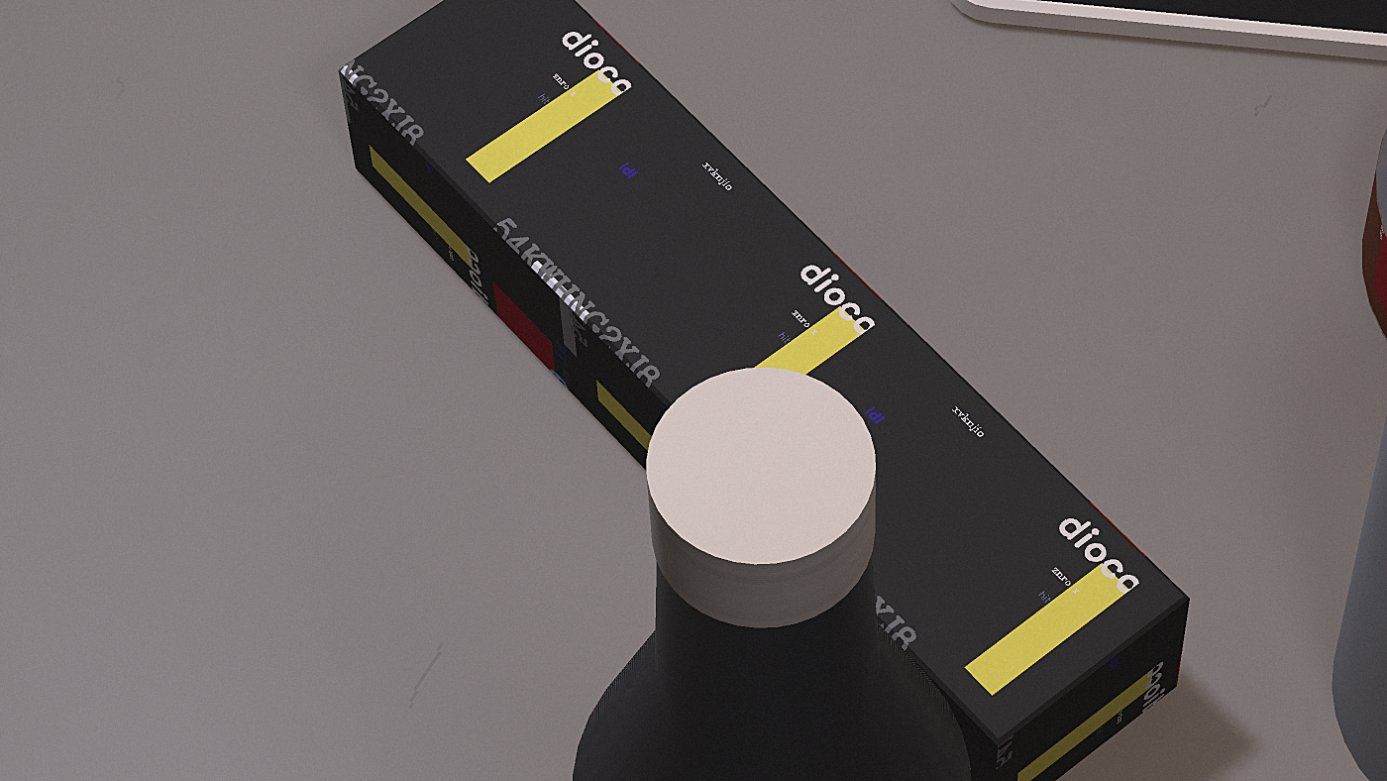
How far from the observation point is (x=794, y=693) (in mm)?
552

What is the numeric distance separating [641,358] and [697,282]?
0.066ft

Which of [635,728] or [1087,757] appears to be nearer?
[635,728]

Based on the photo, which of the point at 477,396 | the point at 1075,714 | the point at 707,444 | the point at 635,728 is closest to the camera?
the point at 707,444

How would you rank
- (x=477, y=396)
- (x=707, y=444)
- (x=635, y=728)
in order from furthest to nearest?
1. (x=477, y=396)
2. (x=635, y=728)
3. (x=707, y=444)

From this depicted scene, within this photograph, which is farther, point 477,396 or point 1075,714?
point 477,396

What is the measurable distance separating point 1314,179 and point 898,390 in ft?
0.390

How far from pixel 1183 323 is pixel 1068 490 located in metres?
0.075

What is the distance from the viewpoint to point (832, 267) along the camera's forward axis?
0.780 m

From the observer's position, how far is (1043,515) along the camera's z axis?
0.749 m

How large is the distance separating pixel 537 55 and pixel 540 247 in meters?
0.046

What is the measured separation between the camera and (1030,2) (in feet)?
2.779

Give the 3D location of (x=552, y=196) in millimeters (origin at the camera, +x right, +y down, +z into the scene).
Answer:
(-28, -38, 791)

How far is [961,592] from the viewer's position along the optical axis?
741 mm

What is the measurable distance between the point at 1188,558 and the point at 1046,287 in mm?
68

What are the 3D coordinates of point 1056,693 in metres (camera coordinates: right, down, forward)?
(0.065, 0.054, 0.729)

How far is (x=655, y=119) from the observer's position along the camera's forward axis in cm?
80.0

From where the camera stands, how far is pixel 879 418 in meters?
0.761

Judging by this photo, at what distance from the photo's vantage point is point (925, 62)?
2.787ft

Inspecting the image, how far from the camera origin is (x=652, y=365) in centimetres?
76.9

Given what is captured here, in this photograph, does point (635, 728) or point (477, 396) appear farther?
point (477, 396)

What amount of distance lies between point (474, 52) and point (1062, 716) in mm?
184

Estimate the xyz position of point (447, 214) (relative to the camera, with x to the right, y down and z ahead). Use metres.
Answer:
(-0.049, -0.035, 0.806)
